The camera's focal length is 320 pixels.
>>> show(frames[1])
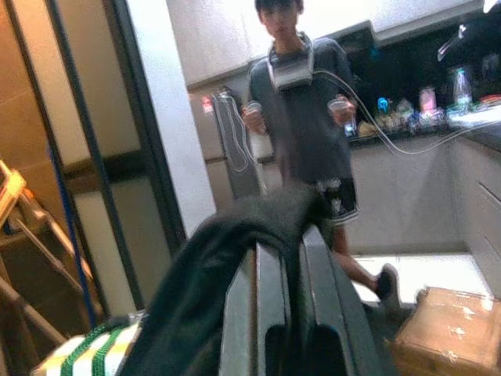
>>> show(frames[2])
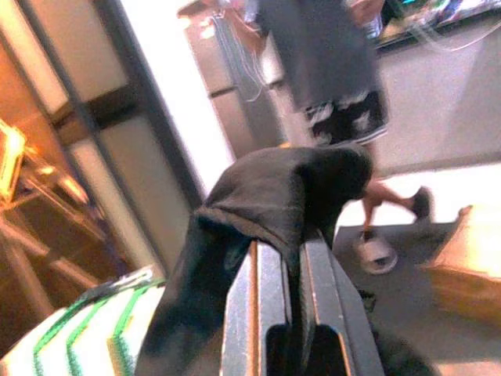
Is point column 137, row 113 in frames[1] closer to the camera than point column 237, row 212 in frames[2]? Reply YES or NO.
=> NO
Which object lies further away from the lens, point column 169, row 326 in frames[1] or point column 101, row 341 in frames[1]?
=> point column 101, row 341 in frames[1]
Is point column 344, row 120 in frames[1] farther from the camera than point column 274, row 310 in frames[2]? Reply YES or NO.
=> YES
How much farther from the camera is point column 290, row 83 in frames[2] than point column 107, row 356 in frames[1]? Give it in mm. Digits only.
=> 667
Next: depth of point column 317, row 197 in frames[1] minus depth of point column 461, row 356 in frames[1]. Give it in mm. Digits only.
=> -769
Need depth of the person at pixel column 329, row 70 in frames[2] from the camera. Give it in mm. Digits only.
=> 955
